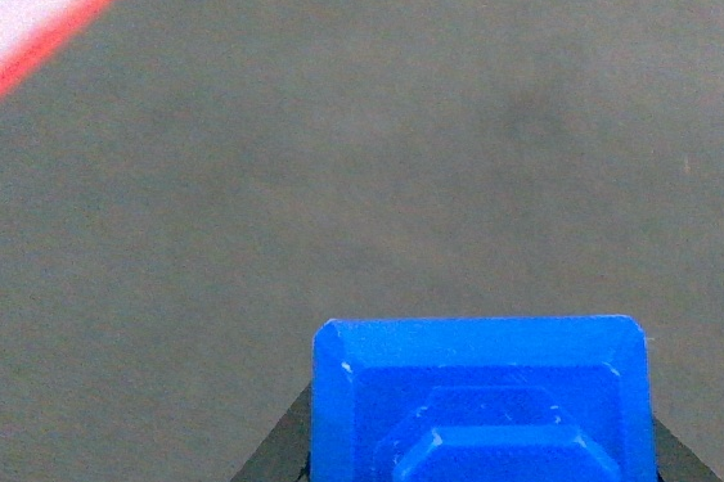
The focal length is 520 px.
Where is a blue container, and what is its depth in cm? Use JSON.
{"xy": [476, 440], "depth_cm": 6.2}
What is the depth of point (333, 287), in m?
0.335
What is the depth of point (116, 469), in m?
0.271
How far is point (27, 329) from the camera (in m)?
0.329
